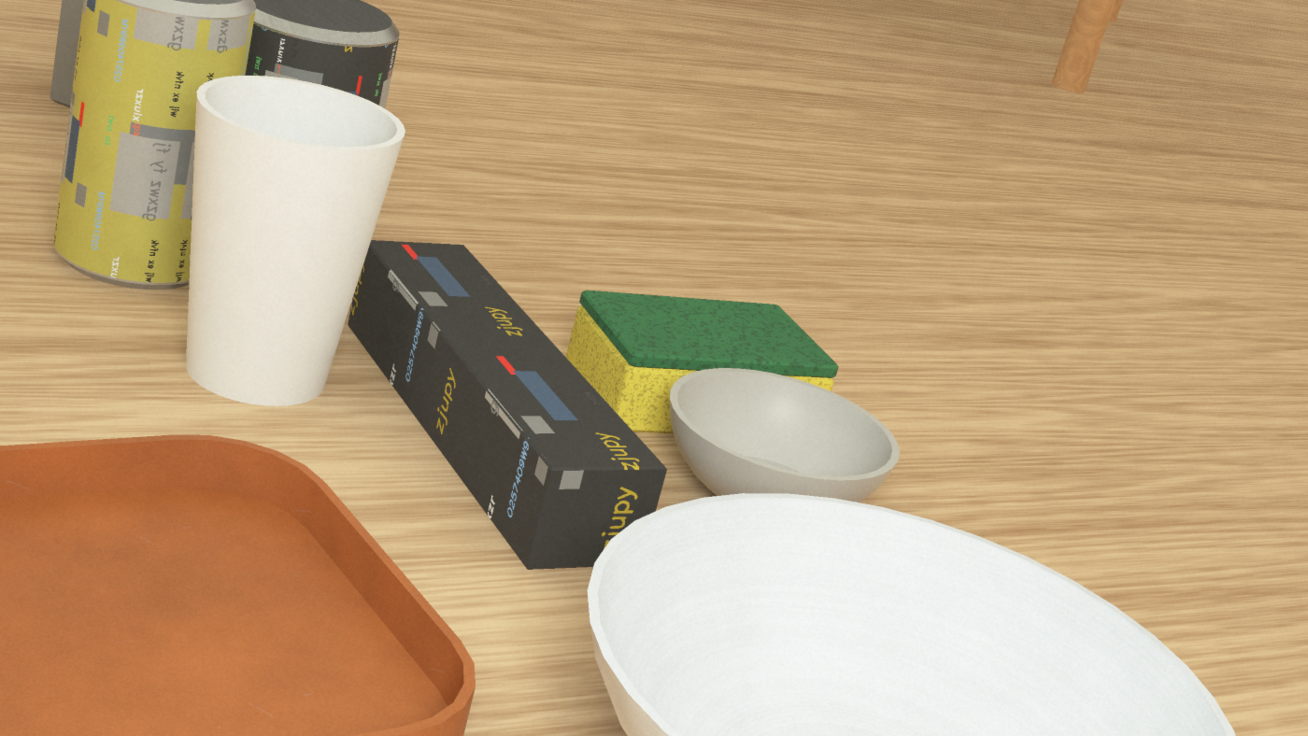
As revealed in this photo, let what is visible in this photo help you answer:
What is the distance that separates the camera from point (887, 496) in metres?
0.78

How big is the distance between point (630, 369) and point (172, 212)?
195 mm

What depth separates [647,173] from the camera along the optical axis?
1103 mm

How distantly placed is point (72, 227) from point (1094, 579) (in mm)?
433

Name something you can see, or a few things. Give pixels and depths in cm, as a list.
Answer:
- sponge (681, 344): 78.4 cm
- box (503, 403): 68.1 cm

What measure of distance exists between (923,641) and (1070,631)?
47mm

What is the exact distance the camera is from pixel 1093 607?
0.62 m

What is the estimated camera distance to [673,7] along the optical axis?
1.51 metres

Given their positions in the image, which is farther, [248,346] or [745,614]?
[248,346]

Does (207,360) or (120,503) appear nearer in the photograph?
(120,503)

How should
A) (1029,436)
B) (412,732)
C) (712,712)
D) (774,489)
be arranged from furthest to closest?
(1029,436), (774,489), (712,712), (412,732)

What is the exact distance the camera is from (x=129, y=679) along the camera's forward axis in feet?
1.79

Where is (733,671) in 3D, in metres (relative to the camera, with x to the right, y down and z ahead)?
(0.025, 0.096, 0.611)

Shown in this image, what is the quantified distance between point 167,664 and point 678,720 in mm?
150

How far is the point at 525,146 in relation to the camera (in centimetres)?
109.4

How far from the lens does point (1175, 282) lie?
115.8cm

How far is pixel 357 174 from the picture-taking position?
688 millimetres

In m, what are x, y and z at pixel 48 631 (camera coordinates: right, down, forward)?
(-0.174, 0.076, 0.556)
